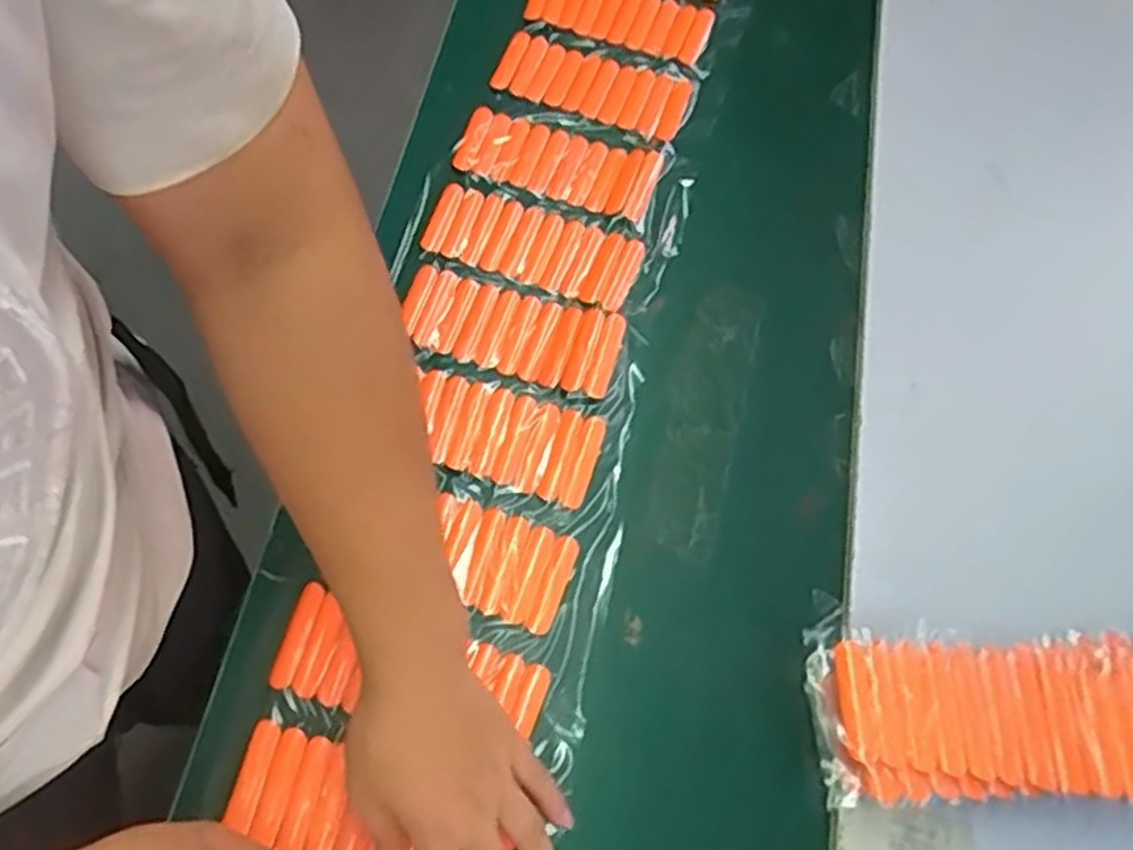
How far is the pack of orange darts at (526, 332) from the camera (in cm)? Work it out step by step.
Opposite edges: (403, 305), (618, 360)
True size ≈ 15.1 cm
Apparent size = sqrt((618 - 403)^2 + (360 - 305)^2) = 222 px
Focal length ≈ 850 px
Distance = focal length * true size / apparent size = 850 * 15.1 / 222 = 57.8 cm
